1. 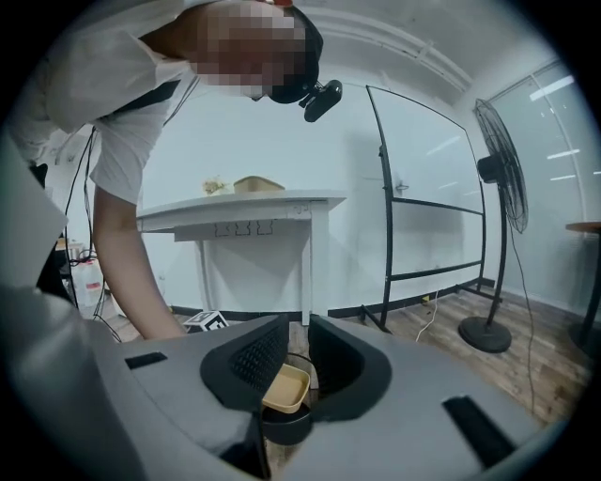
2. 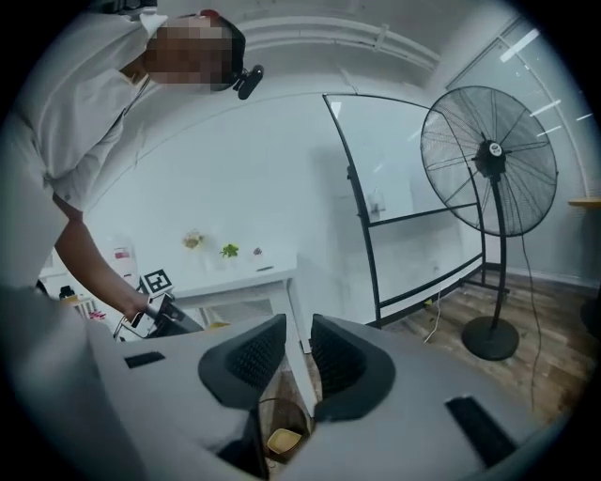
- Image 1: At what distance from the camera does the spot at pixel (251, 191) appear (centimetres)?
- 36.1 cm
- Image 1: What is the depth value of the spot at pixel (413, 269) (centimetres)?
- 102.7 cm
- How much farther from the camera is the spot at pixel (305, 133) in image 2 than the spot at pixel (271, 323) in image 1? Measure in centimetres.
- 86.4 cm
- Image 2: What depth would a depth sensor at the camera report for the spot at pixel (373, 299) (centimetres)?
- 98.6 cm
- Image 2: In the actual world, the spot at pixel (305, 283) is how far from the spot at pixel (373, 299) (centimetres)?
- 54.8 cm
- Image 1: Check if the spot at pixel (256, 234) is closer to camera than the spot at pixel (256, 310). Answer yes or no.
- yes
